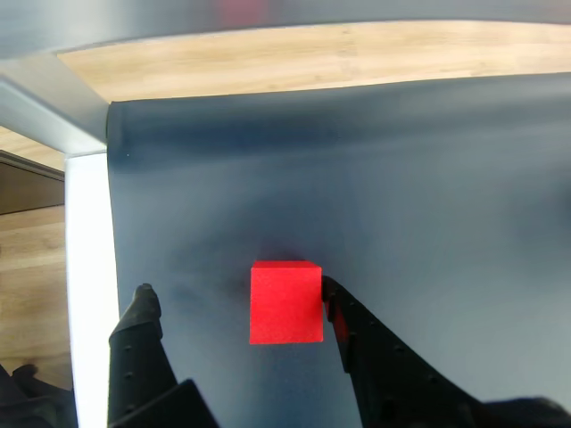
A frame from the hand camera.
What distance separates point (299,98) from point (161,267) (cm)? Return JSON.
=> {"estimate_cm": 16}
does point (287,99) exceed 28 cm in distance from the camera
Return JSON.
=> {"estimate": false}
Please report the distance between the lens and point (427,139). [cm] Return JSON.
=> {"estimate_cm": 17}
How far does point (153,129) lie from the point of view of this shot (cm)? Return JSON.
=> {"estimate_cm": 16}
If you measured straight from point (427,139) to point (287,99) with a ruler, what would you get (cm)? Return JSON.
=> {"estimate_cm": 12}
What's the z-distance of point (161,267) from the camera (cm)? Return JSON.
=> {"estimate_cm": 16}
